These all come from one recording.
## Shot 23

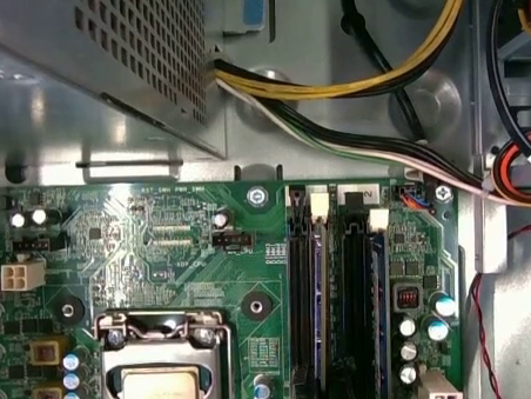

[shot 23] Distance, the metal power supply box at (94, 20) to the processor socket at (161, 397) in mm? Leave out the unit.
152

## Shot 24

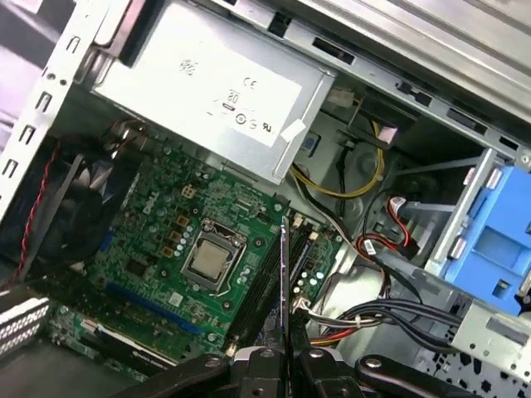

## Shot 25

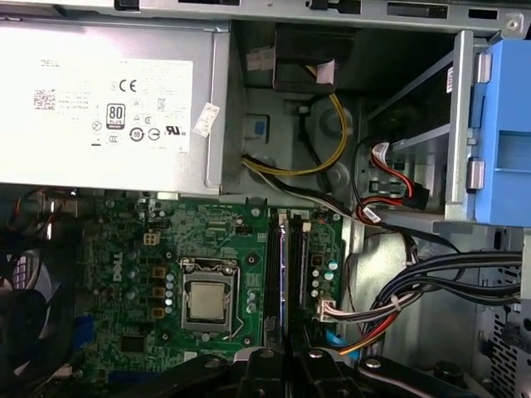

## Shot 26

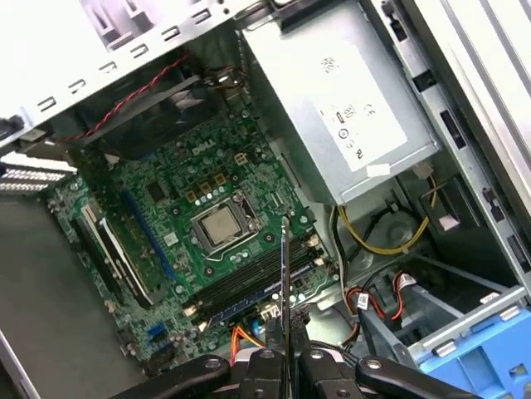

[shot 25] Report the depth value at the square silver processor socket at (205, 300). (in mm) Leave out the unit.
291

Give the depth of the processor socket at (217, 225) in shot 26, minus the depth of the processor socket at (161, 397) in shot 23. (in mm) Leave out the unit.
174

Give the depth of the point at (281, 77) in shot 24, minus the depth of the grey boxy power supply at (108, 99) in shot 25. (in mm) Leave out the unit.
52

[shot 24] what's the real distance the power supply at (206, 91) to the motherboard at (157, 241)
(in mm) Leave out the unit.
197

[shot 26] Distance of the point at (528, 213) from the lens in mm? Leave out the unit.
203

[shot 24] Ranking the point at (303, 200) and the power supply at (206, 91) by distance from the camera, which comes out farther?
point at (303, 200)

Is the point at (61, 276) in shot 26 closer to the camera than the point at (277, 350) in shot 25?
No.

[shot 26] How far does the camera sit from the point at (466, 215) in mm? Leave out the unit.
220

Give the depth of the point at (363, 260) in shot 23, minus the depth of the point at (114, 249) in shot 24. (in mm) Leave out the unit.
-182

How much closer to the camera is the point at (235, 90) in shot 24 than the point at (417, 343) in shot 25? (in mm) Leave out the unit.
113

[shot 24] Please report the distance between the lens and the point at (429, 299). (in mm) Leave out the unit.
313

